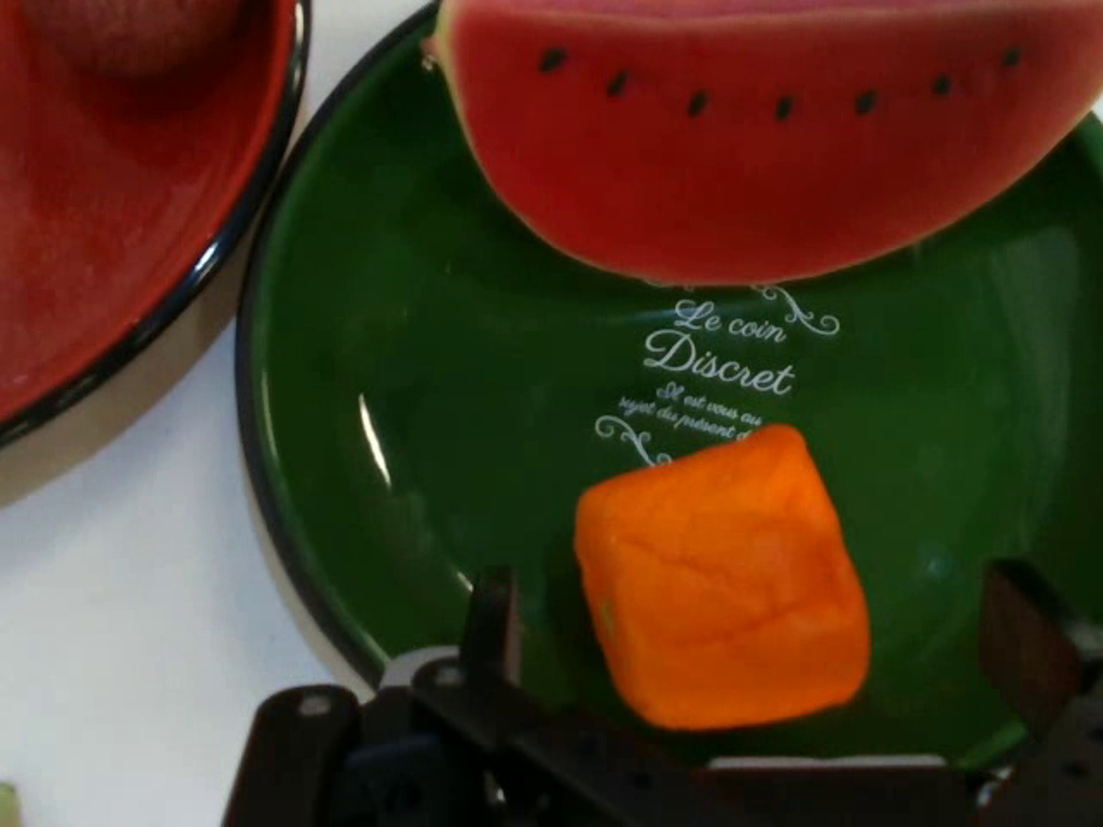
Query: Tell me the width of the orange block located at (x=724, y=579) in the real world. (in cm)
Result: About 5.7 centimeters
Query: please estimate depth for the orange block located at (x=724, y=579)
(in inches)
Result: About 8.4 inches
